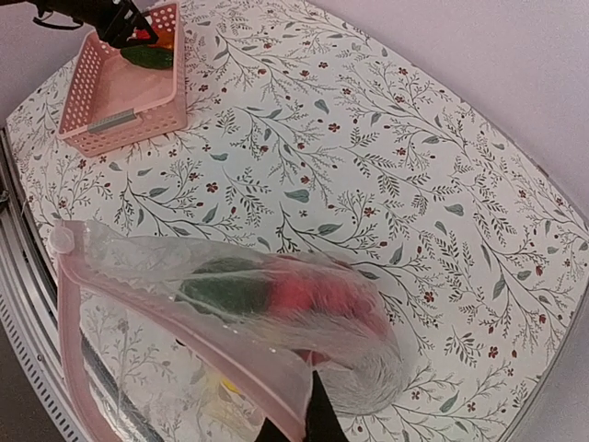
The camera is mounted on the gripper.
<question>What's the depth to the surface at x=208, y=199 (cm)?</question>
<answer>42.0 cm</answer>
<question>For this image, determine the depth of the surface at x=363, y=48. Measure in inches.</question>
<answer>20.7 in</answer>
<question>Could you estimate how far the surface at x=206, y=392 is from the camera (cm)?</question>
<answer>33.1 cm</answer>
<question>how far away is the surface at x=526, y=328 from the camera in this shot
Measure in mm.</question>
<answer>347 mm</answer>
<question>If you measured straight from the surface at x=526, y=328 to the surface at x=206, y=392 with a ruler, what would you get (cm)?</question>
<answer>44.3 cm</answer>
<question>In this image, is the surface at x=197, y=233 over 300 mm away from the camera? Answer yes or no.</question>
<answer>yes</answer>
